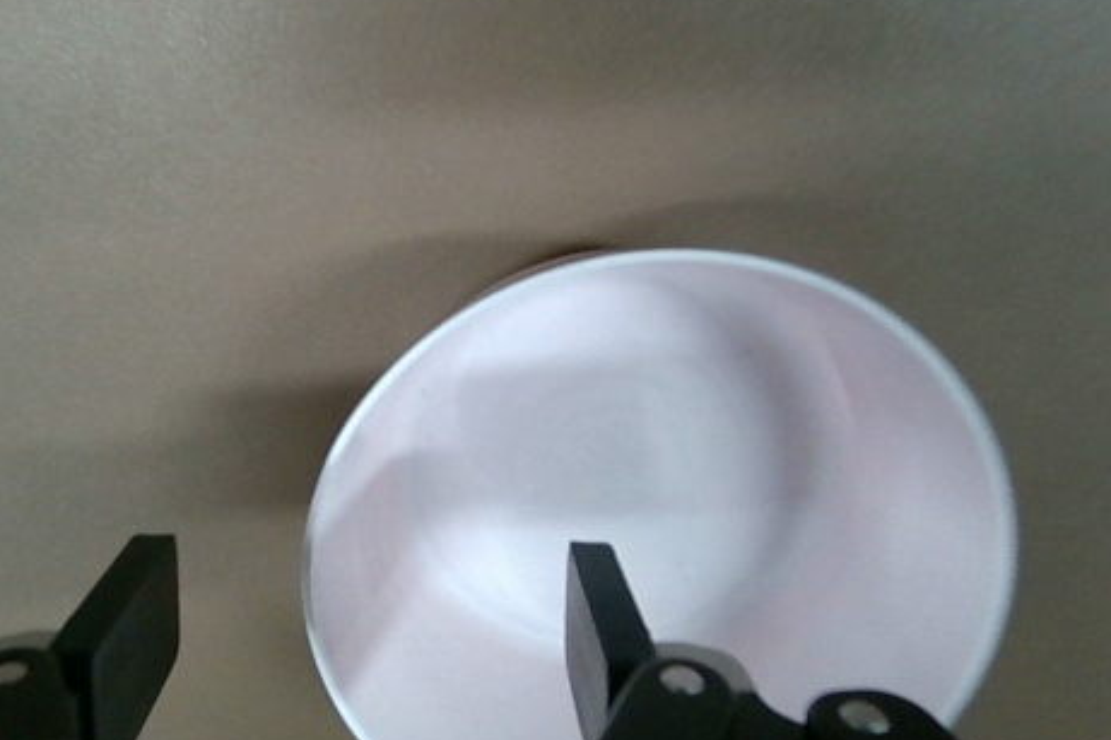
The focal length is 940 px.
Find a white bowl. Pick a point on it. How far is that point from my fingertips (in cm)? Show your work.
Where the fingertips would meet: at (370, 616), depth ≈ 16.4 cm
White bowl: at (724, 415), depth ≈ 19.2 cm
Forward = object depth − fingertip depth = 19.2 − 16.4 = 2.8 cm
Right of the fingertips ≈ 7.1 cm
Down from the fingertips ≈ -3.1 cm
Total distance = √(forward² + right² + down²) = √(2.8² + 7.1² + (-3.1)²) = 8.2 cm
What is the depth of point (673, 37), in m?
0.174
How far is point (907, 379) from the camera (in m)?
0.169
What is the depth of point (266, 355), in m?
0.190
